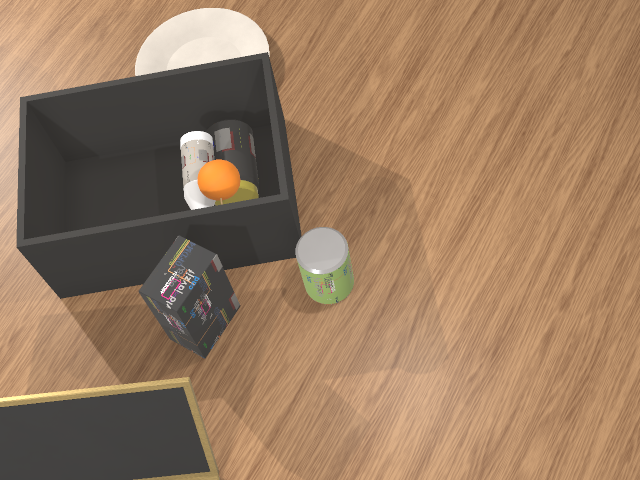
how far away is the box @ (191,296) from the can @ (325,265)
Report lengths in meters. 0.19 m.
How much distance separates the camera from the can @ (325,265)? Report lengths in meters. 1.28 m.
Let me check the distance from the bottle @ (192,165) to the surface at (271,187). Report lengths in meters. 0.15 m.
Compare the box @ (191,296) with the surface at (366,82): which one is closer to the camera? The box @ (191,296).
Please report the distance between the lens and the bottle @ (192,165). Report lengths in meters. 1.39 m.
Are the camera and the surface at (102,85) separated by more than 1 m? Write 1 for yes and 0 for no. 1
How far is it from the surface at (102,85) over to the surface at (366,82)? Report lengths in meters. 0.43 m.
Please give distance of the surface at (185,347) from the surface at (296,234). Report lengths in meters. 0.23 m.
